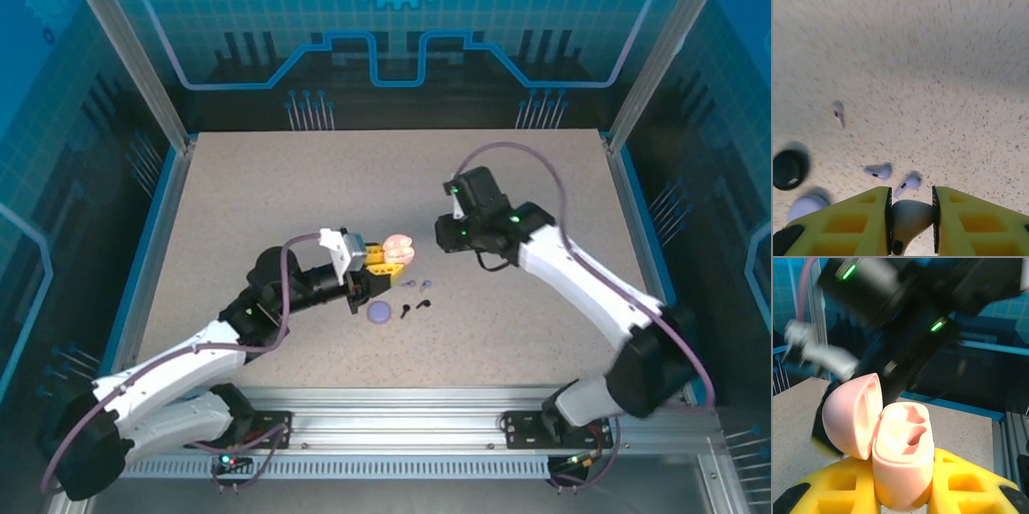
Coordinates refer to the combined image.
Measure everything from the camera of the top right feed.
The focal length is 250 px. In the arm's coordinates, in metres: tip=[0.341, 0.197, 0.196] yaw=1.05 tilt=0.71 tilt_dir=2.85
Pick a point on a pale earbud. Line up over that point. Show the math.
Pale earbud: at (909, 217)
Going straight down, the gripper lands at: (912, 199)
Gap right in the image ≈ -0.001 m
Gap up in the image ≈ -0.005 m
Image right, in the arm's axes = (cos(yaw), sin(yaw)) = (cos(1.05), sin(1.05)) = (0.498, 0.867)
Image up, in the arm's axes = (-sin(yaw), cos(yaw)) = (-0.867, 0.498)
Move = gap right × image right + gap up × image up = -0.001 × (0.498, 0.867) + (-0.005) × (-0.867, 0.498) = (0.004, -0.003) m
Target = tip + move = (0.341, 0.197) + (0.004, -0.003) = (0.345, 0.194) m
Distance to move = √(0.004² + (-0.003)²) = 0.005 m
Already lined up (within 0.02 m)? 0.005 < 0.02, so yes
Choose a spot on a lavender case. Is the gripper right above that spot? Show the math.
Lavender case: at (806, 205)
Going straight down, the gripper lands at: (912, 199)
Gap right in the image ≈ -0.153 m
Gap up in the image ≈ -0.030 m
Image right, in the arm's axes = (cos(yaw), sin(yaw)) = (cos(1.05), sin(1.05)) = (0.498, 0.867)
Image up, in the arm's axes = (-sin(yaw), cos(yaw)) = (-0.867, 0.498)
Move = gap right × image right + gap up × image up = -0.153 × (0.498, 0.867) + (-0.030) × (-0.867, 0.498) = (-0.050, -0.148) m
Target = tip + move = (0.341, 0.197) + (-0.050, -0.148) = (0.291, 0.049) m
Distance to move = √((-0.050)² + (-0.148)²) = 0.156 m
Lined up (within 0.02 m)? 0.156 ≥ 0.02, so no
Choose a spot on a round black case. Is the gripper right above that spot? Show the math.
Round black case: at (788, 170)
Going straight down, the gripper lands at: (912, 199)
Gap right in the image ≈ -0.179 m
Gap up in the image ≈ 0.009 m
Image right, in the arm's axes = (cos(yaw), sin(yaw)) = (cos(1.05), sin(1.05)) = (0.498, 0.867)
Image up, in the arm's axes = (-sin(yaw), cos(yaw)) = (-0.867, 0.498)
Move = gap right × image right + gap up × image up = -0.179 × (0.498, 0.867) + 0.009 × (-0.867, 0.498) = (-0.097, -0.151) m
Target = tip + move = (0.341, 0.197) + (-0.097, -0.151) = (0.244, 0.046) m
Distance to move = √((-0.097)² + (-0.151)²) = 0.179 m
Lined up (within 0.02 m)? 0.179 ≥ 0.02, so no
